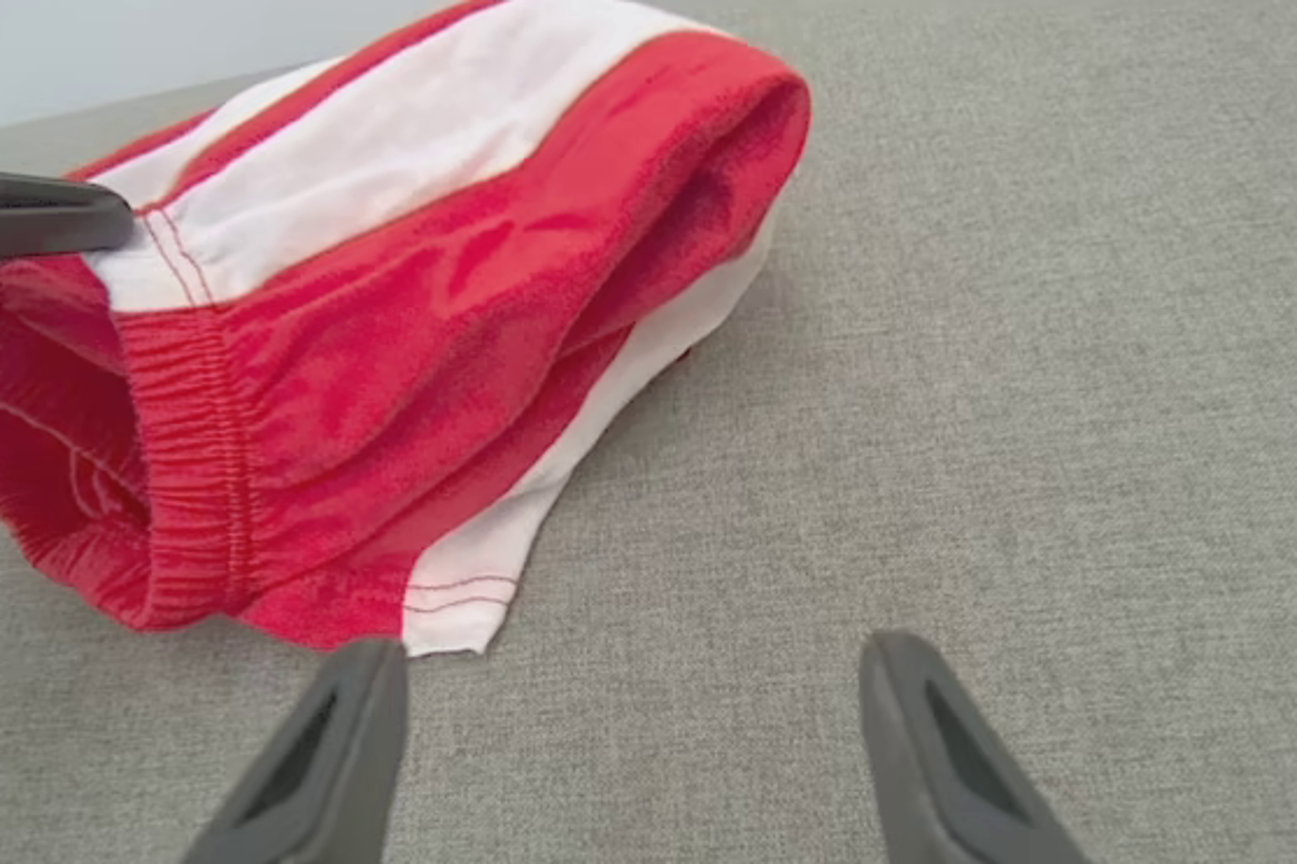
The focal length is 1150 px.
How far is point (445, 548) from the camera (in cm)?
23.7
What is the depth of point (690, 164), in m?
0.215
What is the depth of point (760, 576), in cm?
22.5
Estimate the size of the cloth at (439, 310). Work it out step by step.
Actual size ~ 18.8 cm
Endpoints: (36, 563), (802, 84)
Size in the image = sqrt((802 - 36)**2 + (563 - 84)**2) = 903 px
